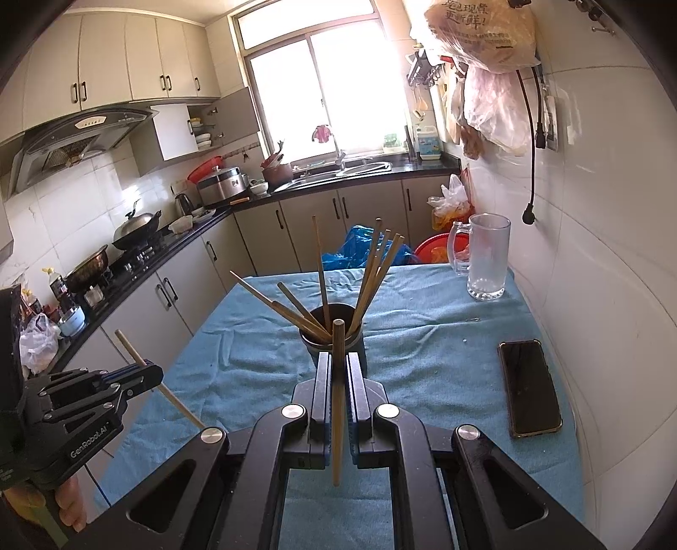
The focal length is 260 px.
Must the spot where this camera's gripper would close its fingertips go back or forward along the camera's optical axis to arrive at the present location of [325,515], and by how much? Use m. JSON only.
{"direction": "forward", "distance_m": 0.080}

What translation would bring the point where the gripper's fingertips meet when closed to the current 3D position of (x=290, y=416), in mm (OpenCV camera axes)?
(-14, 2, -56)

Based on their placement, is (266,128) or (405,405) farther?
(266,128)

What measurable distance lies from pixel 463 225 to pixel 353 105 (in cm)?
172.2

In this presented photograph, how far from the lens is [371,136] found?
5.544ft

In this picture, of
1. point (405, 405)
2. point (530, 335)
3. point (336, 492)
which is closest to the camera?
point (336, 492)

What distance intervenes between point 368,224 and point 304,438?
148.6 centimetres

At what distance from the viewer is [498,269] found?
0.402 metres

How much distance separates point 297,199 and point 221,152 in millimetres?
1061

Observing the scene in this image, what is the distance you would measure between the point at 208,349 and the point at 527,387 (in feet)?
1.884

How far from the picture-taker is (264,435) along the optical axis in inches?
2.51

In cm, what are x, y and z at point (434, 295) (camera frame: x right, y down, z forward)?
(19.9, 0.7, 48.8)

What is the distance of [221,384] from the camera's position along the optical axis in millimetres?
406

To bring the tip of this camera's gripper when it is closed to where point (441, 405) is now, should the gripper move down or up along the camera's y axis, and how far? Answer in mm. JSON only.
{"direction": "down", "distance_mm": 114}

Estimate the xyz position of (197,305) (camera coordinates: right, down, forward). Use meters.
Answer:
(-0.736, 0.070, 1.269)

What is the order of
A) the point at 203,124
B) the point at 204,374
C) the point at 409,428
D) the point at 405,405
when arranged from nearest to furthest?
the point at 409,428 < the point at 405,405 < the point at 204,374 < the point at 203,124

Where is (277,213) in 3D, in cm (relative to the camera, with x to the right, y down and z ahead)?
(-35.1, -49.1, 154.6)

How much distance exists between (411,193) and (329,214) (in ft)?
1.616

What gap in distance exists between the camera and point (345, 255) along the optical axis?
40.11 inches

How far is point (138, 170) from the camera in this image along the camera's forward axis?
4.201 feet

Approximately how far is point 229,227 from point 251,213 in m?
0.171

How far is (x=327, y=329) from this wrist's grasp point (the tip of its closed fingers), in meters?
0.232

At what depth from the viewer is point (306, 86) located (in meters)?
1.541

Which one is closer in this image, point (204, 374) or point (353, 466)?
point (353, 466)

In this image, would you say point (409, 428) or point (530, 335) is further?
point (530, 335)

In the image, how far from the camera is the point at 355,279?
59.8cm

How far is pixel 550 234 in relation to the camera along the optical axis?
1.428 feet
